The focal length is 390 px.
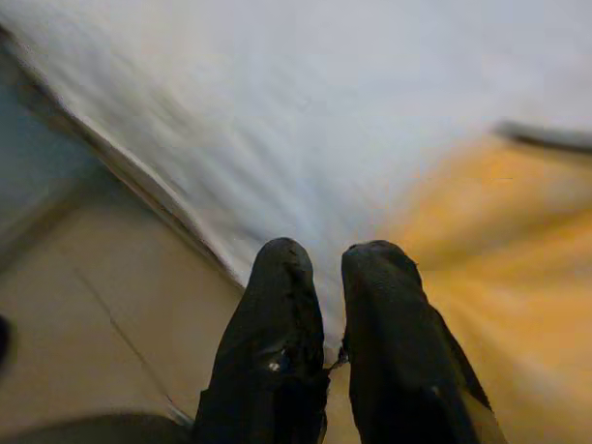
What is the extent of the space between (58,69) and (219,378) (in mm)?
448

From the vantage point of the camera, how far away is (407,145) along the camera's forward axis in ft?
0.628

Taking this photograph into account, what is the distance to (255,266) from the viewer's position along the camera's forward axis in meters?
0.088

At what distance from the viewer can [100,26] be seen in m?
0.337

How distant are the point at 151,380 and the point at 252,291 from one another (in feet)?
2.777

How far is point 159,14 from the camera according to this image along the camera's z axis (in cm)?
30.6

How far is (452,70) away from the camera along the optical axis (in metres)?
0.197

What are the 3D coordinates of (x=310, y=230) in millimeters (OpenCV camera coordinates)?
(8, 5, 220)

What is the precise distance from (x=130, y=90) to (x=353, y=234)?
0.230m

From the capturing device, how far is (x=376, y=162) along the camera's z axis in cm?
19.7

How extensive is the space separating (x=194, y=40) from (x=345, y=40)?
11.7 cm

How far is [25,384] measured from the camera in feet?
2.852

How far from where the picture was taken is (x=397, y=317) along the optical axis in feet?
0.219

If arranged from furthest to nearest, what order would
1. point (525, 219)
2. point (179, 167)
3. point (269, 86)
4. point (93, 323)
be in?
point (93, 323) > point (179, 167) > point (269, 86) > point (525, 219)

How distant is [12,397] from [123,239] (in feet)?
1.351

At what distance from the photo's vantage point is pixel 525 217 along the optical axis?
6.16 inches

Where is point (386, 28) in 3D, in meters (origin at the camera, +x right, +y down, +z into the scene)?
(0.052, -0.111, 0.223)

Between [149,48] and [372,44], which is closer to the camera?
[372,44]

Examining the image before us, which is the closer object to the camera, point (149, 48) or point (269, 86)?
point (269, 86)

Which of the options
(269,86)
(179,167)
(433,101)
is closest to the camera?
(433,101)

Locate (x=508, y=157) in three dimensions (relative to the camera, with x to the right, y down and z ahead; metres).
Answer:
(0.092, -0.028, 0.168)

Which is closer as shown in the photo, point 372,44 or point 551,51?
point 551,51

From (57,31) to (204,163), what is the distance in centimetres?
25.2
